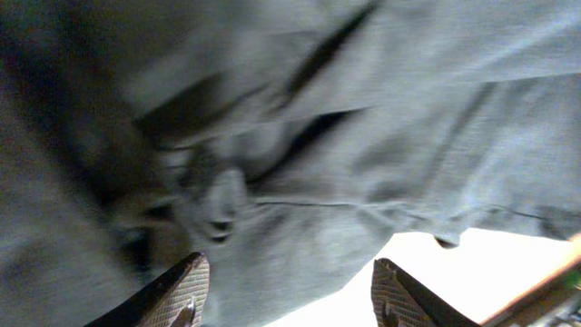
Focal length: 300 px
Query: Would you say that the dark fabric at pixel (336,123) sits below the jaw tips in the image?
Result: No.
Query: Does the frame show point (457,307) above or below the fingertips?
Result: Point (457,307) appears below the fingertips in the frame.
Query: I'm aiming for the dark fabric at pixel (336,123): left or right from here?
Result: For the dark fabric at pixel (336,123), it's right.
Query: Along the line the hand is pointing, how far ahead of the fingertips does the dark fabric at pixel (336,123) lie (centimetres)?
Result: Approximately 5.3 centimetres.
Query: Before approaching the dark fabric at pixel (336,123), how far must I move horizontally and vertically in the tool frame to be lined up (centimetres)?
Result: You'd move 2.0 centimetres to the right and 3.1 centimetres up.
